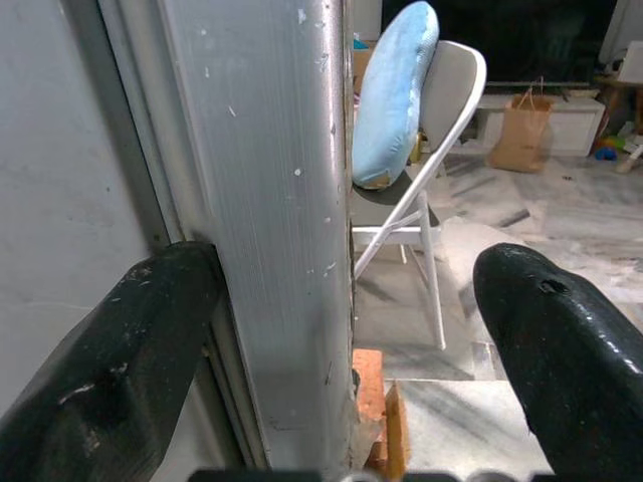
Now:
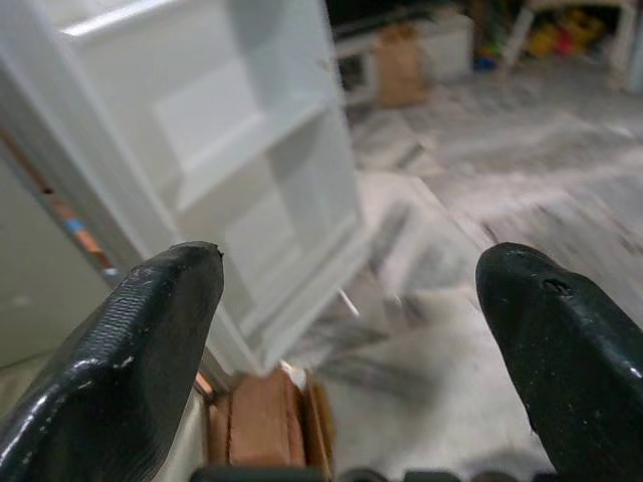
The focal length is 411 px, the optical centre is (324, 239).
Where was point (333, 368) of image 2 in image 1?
[413, 389]
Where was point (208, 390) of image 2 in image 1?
hidden
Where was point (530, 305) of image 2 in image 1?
on the gripper
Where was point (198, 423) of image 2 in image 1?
hidden
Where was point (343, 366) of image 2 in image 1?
[424, 391]
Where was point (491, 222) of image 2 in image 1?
hidden
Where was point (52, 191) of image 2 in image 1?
hidden
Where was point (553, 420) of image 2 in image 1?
on the gripper
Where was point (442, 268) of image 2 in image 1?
hidden
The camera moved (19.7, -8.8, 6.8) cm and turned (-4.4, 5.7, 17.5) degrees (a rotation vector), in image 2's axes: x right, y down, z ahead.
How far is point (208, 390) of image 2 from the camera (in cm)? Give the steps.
In image 1: hidden, so can't triangulate
Depth by eye ≈ 77.1 cm
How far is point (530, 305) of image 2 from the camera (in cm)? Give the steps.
In image 1: it moves with the camera, so can't triangulate
Depth by eye ≈ 7.7 cm
